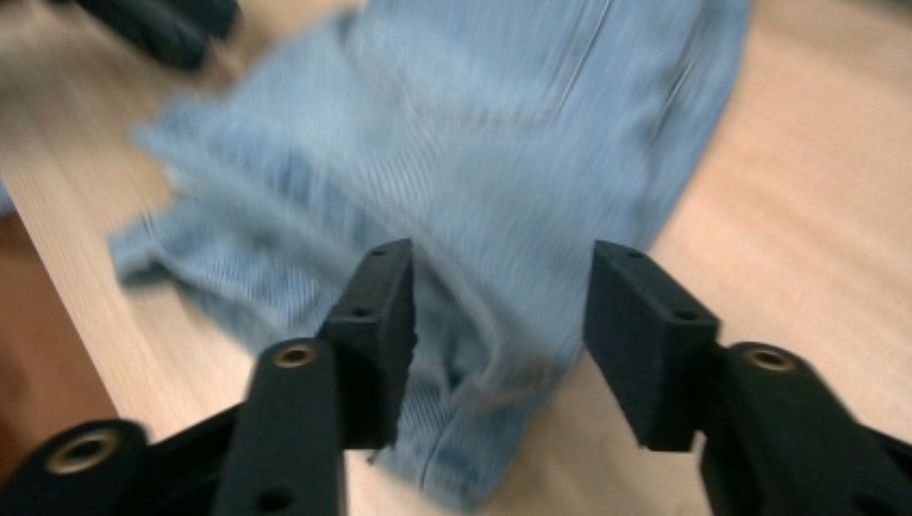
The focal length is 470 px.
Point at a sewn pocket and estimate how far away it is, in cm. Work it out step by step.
Position in the image: (476, 59)
Edges: (362, 62), (581, 62)
Size in pixels = 581 - 362 = 219 px
Real size ~ 9.8 cm
Distance = focal length * real size / size in pixels = 470 * 9.8 / 219 = 21.0 cm
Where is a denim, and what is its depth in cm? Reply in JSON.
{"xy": [482, 127], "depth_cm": 19.9}
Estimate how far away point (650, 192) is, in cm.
18.9
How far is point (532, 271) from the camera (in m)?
0.17
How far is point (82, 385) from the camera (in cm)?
18.2
